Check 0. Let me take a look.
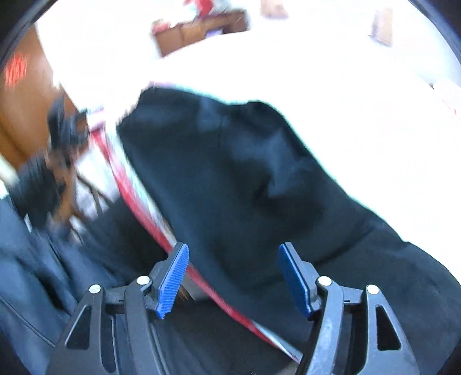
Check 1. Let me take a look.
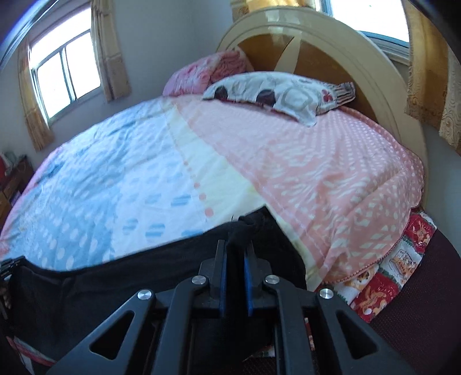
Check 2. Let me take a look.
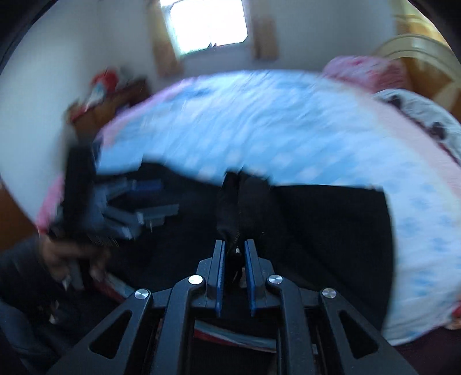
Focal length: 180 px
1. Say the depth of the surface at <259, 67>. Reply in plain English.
The camera depth at the surface at <259, 67> is 1744 mm.
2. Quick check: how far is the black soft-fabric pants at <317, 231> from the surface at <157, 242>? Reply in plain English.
Measured in 3D, the distance from the black soft-fabric pants at <317, 231> to the surface at <157, 242> is 194 mm.
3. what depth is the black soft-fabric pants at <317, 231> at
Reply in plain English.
Relative to the camera, the black soft-fabric pants at <317, 231> sit at a depth of 165 mm.
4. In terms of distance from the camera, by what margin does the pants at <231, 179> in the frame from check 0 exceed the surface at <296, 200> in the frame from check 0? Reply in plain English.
The depth of the pants at <231, 179> in the frame from check 0 exceeds that of the surface at <296, 200> in the frame from check 0 by 27 mm.
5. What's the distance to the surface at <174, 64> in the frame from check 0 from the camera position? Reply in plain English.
Relative to the camera, the surface at <174, 64> in the frame from check 0 sits at a depth of 477 mm.
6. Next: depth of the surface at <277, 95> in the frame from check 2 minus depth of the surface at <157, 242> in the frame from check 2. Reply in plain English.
Along the viewing axis, the surface at <277, 95> in the frame from check 2 lies beyond the surface at <157, 242> in the frame from check 2 by 359 mm.
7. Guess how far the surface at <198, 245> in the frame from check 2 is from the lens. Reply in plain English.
The surface at <198, 245> in the frame from check 2 lies at roughly 201 mm from the camera.
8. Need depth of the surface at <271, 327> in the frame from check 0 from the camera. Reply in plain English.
Measured from the camera, the surface at <271, 327> in the frame from check 0 is 127 mm away.
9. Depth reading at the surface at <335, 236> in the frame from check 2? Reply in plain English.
Measured from the camera, the surface at <335, 236> in the frame from check 2 is 155 mm away.
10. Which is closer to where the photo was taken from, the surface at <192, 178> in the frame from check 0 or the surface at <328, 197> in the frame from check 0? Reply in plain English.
When the surface at <192, 178> in the frame from check 0 and the surface at <328, 197> in the frame from check 0 are compared by distance to the camera, the closer is the surface at <328, 197> in the frame from check 0.
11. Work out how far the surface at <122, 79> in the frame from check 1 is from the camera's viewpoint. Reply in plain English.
The surface at <122, 79> in the frame from check 1 has a depth from the camera of 1431 mm.
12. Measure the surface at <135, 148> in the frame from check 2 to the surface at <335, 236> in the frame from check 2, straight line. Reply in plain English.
Straight-line distance, the surface at <135, 148> in the frame from check 2 to the surface at <335, 236> in the frame from check 2: 531 mm.
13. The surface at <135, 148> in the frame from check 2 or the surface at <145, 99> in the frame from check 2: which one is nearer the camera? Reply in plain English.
Between the surface at <135, 148> in the frame from check 2 and the surface at <145, 99> in the frame from check 2, the lens is nearest to the surface at <135, 148> in the frame from check 2.
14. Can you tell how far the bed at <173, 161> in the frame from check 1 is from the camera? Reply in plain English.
The picture puts the bed at <173, 161> in the frame from check 1 at a depth of 364 mm.
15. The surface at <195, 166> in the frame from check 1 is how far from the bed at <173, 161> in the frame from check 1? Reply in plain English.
From the bed at <173, 161> in the frame from check 1 to the surface at <195, 166> in the frame from check 1 it is 78 mm.
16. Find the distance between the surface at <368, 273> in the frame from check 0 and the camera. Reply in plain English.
The camera depth at the surface at <368, 273> in the frame from check 0 is 132 mm.
